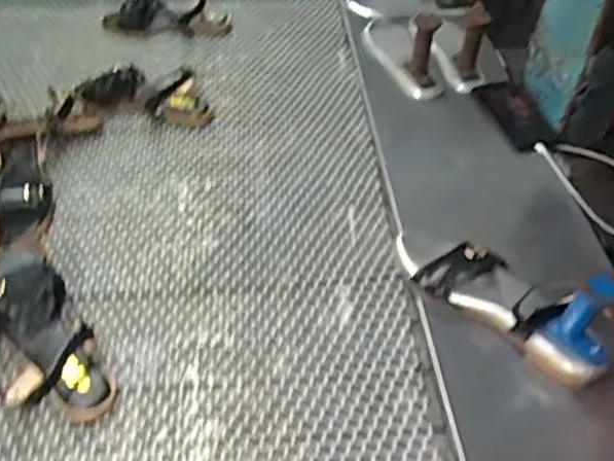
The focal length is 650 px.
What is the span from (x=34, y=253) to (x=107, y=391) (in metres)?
0.219

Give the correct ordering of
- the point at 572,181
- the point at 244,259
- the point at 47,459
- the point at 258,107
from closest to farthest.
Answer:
the point at 47,459 → the point at 244,259 → the point at 572,181 → the point at 258,107

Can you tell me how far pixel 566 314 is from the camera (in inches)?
25.37

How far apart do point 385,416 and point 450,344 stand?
0.114 metres

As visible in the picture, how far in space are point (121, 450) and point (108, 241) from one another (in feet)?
0.966

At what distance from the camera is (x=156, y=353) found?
0.715 meters

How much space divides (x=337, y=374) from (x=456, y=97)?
535mm

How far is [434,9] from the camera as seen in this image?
1198 millimetres

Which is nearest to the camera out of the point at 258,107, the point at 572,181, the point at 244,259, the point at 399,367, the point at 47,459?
the point at 47,459

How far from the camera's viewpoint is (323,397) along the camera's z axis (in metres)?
0.676

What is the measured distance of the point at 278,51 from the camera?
1147mm

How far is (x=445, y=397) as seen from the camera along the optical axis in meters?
0.676

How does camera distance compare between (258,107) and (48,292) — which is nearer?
(48,292)

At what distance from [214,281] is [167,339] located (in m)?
0.098

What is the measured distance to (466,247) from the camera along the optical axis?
2.424 ft

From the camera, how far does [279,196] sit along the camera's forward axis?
2.946 ft

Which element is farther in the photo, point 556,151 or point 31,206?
point 556,151

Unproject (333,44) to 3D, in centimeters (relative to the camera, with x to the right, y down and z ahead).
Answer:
(4.7, -32.9, 116.4)

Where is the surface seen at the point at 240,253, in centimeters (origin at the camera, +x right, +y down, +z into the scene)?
(-8.5, 2.9, 82.6)

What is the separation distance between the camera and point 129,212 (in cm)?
87.2

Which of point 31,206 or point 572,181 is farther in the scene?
point 572,181

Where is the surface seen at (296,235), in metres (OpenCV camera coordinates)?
(-0.013, 0.006, 0.846)

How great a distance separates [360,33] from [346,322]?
1.985 ft
